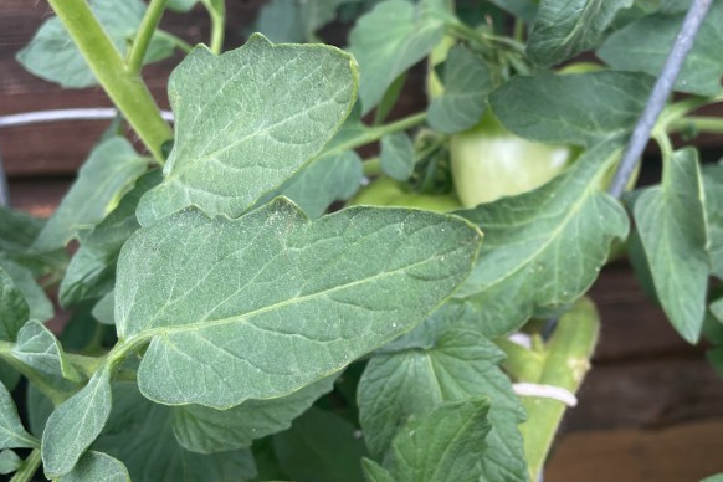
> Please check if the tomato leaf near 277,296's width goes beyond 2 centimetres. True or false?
True
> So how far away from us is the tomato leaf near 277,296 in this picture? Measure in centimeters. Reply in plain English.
Close to 41.8 centimetres.
